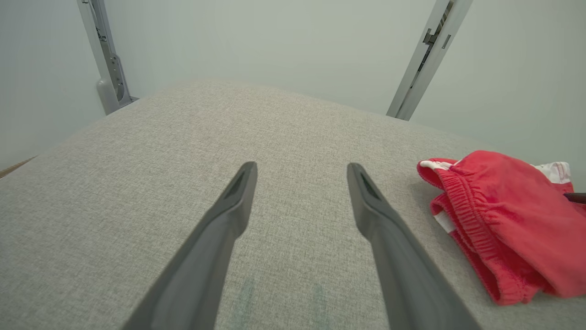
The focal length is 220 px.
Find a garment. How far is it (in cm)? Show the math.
Pixel: (503, 210)
Endpoints: (496, 152), (516, 302)
Size in the image = √((516 - 496)² + (302 - 152)²) = 151 px
Physical size ≈ 12.2 cm
Depth = focal length · physical size / size in the image = 220 · 12.2 / 151 = 17.8 cm
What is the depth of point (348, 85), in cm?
69.1
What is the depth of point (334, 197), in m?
0.22
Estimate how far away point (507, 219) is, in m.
0.16
